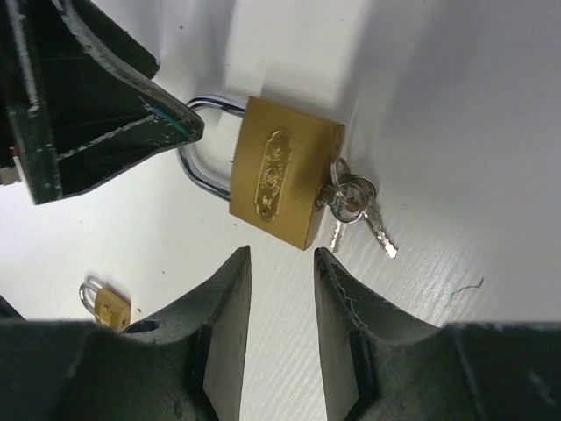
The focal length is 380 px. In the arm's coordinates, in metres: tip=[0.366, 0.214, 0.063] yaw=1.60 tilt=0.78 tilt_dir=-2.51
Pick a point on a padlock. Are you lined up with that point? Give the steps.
Padlock: pixel (288, 145)
Going straight down, the gripper lands at: (335, 220)
Error right in the picture ≈ -0.018 m
Error up in the picture ≈ 0.039 m
Picture right, in the arm's axes = (cos(yaw), sin(yaw)) = (cos(1.60), sin(1.60)) = (-0.029, 1.000)
Picture up, in the arm's axes = (-sin(yaw), cos(yaw)) = (-1.000, -0.029)
Move = error right × picture right + error up × picture up = -0.018 × (-0.029, 1.000) + 0.039 × (-1.000, -0.029) = (-0.038, -0.019) m
New position = tip + move = (0.366, 0.214) + (-0.038, -0.019) = (0.328, 0.195) m
Length of the move = √((-0.038)² + (-0.019)²) = 0.042 m
Lined up (within 0.02 m)? 0.042 ≥ 0.02, so no
